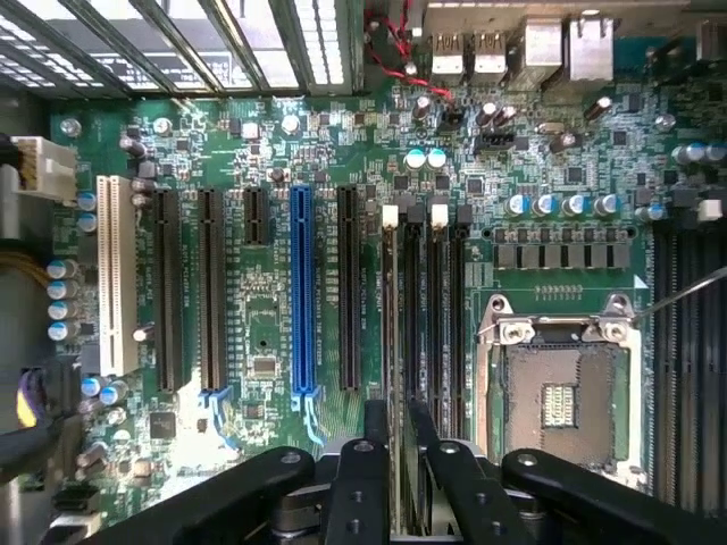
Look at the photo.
[INFO] distance camera to the CPU socket seen at (557, 397) (cm): 20.3
[INFO] distance from camera to the spot at pixel (415, 299) (cm): 20.2
[INFO] estimated 3D distance, the spot at pixel (415, 299) to the CPU socket seen at (557, 397) (cm): 7.9
[INFO] the spot at pixel (402, 338) camera distance (cm): 20.3
[INFO] the spot at pixel (508, 343) depth from viewpoint (cm): 20.0
[INFO] Distance (the spot at pixel (508, 343), the spot at pixel (402, 154)) (cm): 9.7
[INFO] the spot at pixel (402, 338) distance from the spot at pixel (170, 425) (cm): 11.4
